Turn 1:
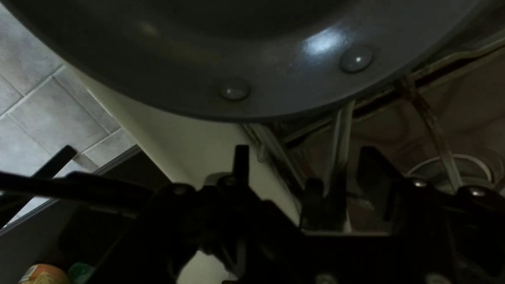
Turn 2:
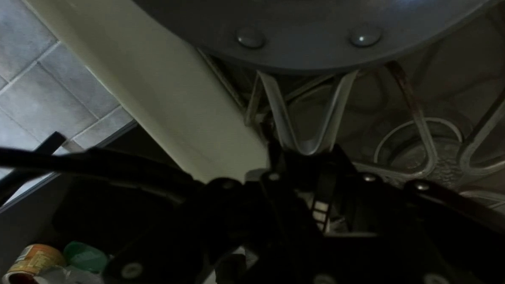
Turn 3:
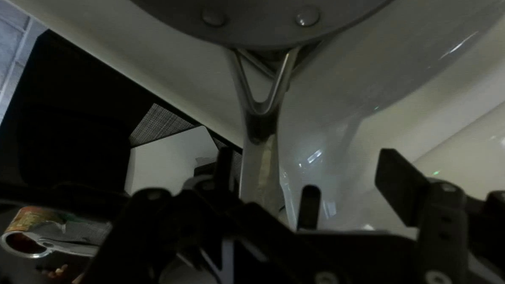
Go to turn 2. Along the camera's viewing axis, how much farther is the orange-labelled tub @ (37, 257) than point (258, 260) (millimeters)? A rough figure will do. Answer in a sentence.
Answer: The distance from the camera to the orange-labelled tub @ (37, 257) exceeds that to point (258, 260) by 484 mm.
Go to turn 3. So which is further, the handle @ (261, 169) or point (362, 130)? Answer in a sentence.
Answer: Measured from the camera, the farther of the handle @ (261, 169) and point (362, 130) is point (362, 130).
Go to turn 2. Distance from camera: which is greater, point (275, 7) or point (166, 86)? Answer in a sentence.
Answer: Between point (275, 7) and point (166, 86), the greater distance from the camera belongs to point (166, 86).
